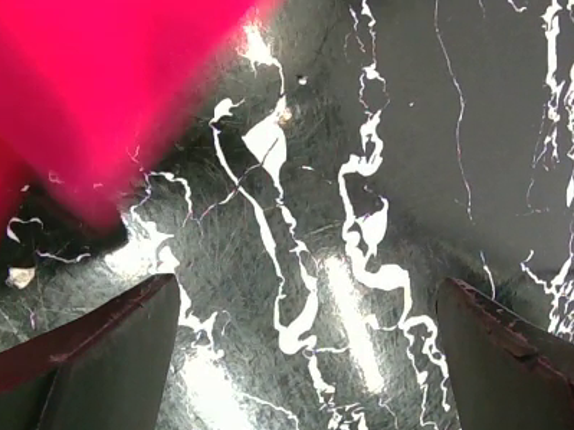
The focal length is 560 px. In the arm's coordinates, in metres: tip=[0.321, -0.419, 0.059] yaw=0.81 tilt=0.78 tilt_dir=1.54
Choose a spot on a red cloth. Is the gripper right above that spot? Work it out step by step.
Red cloth: at (39, 10)
Where the gripper would land: (229, 240)
Error right in the picture ~ -0.048 m
Error up in the picture ~ 0.070 m
Picture right, in the arm's axes = (cos(yaw), sin(yaw)) = (cos(0.81), sin(0.81)) = (0.689, 0.724)
Picture up, in the arm's axes = (-sin(yaw), cos(yaw)) = (-0.724, 0.689)
Move = error right * picture right + error up * picture up = -0.048 * (0.689, 0.724) + 0.070 * (-0.724, 0.689) = (-0.084, 0.013) m
Target = tip + move = (0.321, -0.419) + (-0.084, 0.013) = (0.237, -0.406) m
Distance to move = sqrt((-0.084)**2 + 0.013**2) = 0.085 m
Lined up (within 0.02 m)? 0.085 >= 0.02, so no
